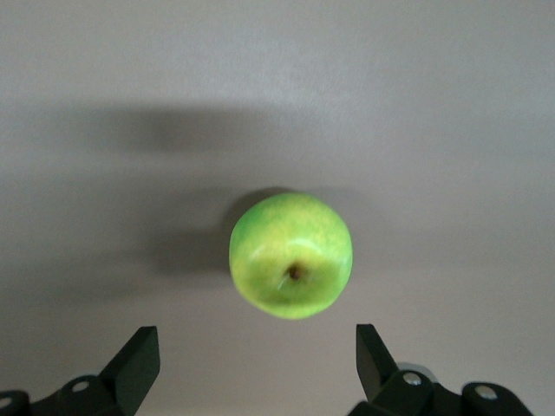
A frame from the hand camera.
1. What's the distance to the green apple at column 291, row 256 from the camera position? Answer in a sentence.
The z-distance from the camera to the green apple at column 291, row 256 is 20 cm.
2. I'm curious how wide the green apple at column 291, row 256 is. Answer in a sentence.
Side to side, the width of the green apple at column 291, row 256 is about 8 cm.
